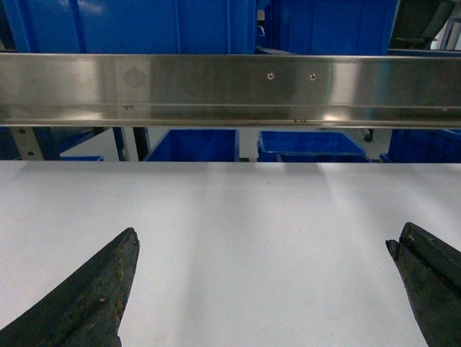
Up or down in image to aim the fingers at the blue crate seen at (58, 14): Up
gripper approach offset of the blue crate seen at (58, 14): 36.3 cm
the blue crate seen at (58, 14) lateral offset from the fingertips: Left 24.0 cm
